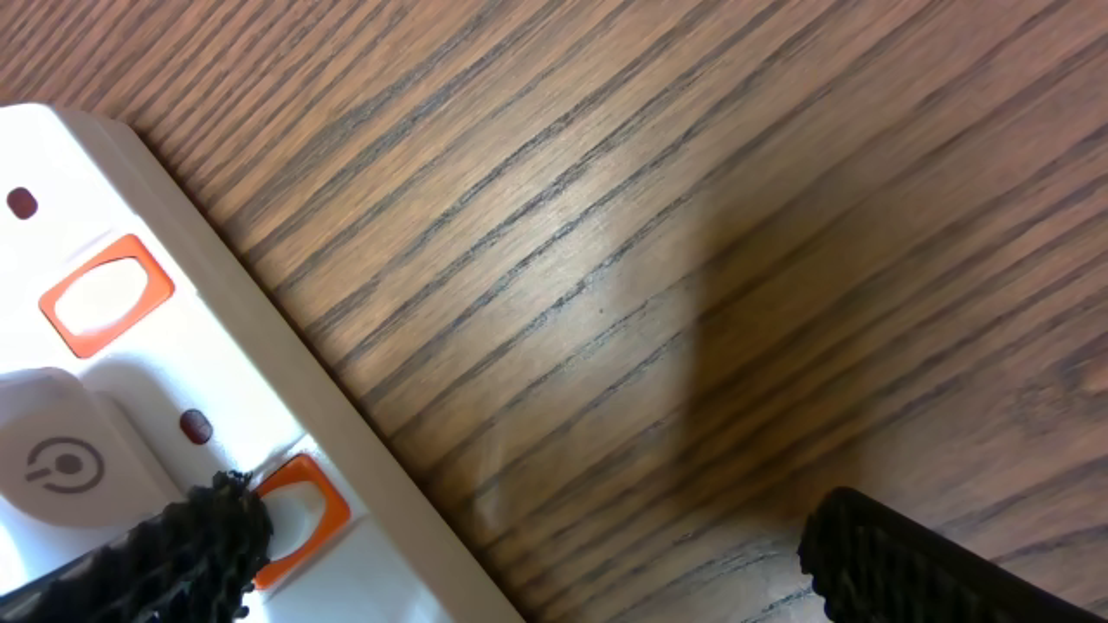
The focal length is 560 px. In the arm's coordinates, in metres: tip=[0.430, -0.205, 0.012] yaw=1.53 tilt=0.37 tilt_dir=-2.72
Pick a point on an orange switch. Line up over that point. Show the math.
Orange switch: pixel (300, 507)
Going straight down, the gripper lands at: (565, 471)
Gap right in the picture ≈ -0.045 m
Gap up in the picture ≈ -0.002 m
Picture right, in the arm's axes = (cos(yaw), sin(yaw)) = (cos(1.53), sin(1.53)) = (0.041, 0.999)
Picture up, in the arm's axes = (-sin(yaw), cos(yaw)) = (-0.999, 0.041)
Move = gap right × picture right + gap up × picture up = -0.045 × (0.041, 0.999) + (-0.002) × (-0.999, 0.041) = (0.000, -0.045) m
Target = tip + move = (0.430, -0.205) + (0.000, -0.045) = (0.430, -0.250) m
Distance to move = √(0.000² + (-0.045)²) = 0.045 m
Lined up before moving (within 0.02 m)? 0.045 ≥ 0.02, so no
